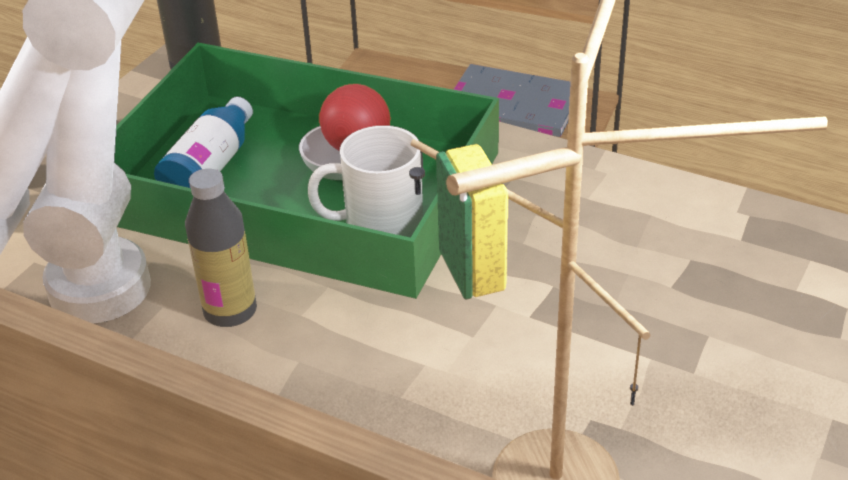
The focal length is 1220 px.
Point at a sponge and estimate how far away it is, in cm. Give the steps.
Location: (472, 226)
Edges: (470, 146), (475, 297)
Apparent span = √((475 − 470)² + (297 − 146)²) = 151 px
Actual span ≈ 10.2 cm
Depth = focal length × actual span ÷ apparent span = 1220 × 10.2 ÷ 151 = 82.4 cm
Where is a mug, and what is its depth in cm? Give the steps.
Location: (375, 190)
Edges: (360, 225), (382, 126)
Apparent span = √((382 − 360)² + (225 − 126)²) = 101 px
Actual span ≈ 10.6 cm
Depth = focal length × actual span ÷ apparent span = 1220 × 10.6 ÷ 101 = 128.0 cm
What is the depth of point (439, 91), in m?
1.375
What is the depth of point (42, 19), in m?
0.990
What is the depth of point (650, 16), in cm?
339.3
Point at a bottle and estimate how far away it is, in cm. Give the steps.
Location: (206, 143)
Edges: (189, 130), (226, 163)
Apparent span = √((226 − 189)² + (163 − 130)²) = 50 px
Actual span ≈ 5.5 cm
Depth = focal length × actual span ÷ apparent span = 1220 × 5.5 ÷ 50 = 134.2 cm
